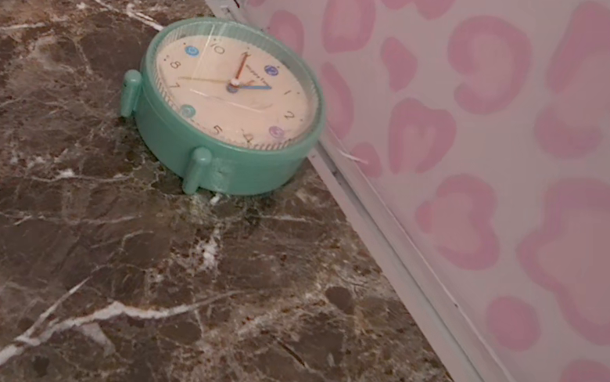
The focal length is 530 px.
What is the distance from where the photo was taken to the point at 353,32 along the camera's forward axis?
1.540ft

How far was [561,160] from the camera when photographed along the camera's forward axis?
1.242ft

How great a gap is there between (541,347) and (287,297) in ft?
0.601

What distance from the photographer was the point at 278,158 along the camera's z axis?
321 millimetres

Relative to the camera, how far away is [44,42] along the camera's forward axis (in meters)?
0.345

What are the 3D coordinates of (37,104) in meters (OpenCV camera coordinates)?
(-0.172, -0.052, 0.309)

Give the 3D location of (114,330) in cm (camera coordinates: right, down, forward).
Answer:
(-9.4, 6.6, 25.2)

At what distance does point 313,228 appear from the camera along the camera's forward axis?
353mm

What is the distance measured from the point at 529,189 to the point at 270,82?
0.171 meters

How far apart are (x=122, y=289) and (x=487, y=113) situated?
0.267 m

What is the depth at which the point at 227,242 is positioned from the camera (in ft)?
1.037

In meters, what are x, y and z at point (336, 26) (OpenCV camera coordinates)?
(0.023, -0.134, 0.482)

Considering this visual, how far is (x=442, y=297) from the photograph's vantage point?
0.429m

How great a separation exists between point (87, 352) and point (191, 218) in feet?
0.330

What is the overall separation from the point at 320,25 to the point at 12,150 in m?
0.305

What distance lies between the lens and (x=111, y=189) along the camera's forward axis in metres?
0.298

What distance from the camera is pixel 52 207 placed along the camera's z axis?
272 millimetres
